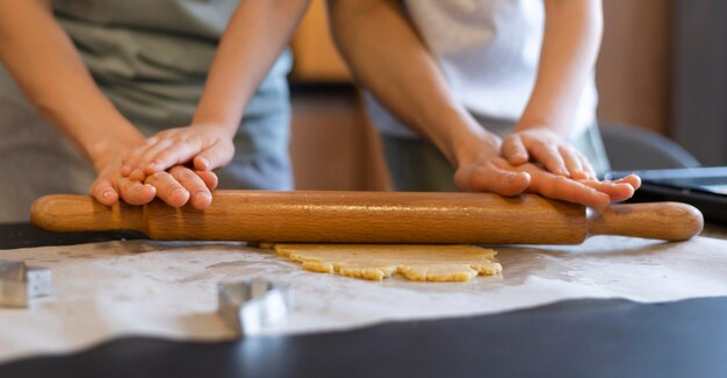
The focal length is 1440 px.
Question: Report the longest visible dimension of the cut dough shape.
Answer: About 137 mm

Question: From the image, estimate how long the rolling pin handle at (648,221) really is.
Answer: About 76 mm

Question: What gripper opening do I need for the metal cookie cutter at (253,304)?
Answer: About 38 mm

